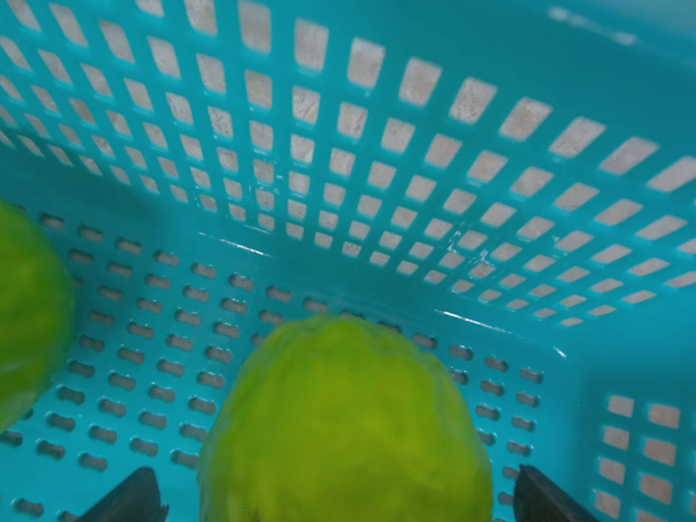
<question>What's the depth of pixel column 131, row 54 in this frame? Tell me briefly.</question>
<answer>88mm.</answer>
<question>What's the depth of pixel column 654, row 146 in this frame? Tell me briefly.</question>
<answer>74mm.</answer>
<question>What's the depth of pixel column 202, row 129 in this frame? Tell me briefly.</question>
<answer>97mm.</answer>
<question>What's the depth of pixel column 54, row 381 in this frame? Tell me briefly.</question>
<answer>124mm.</answer>
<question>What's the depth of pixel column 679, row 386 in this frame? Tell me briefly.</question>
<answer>116mm.</answer>
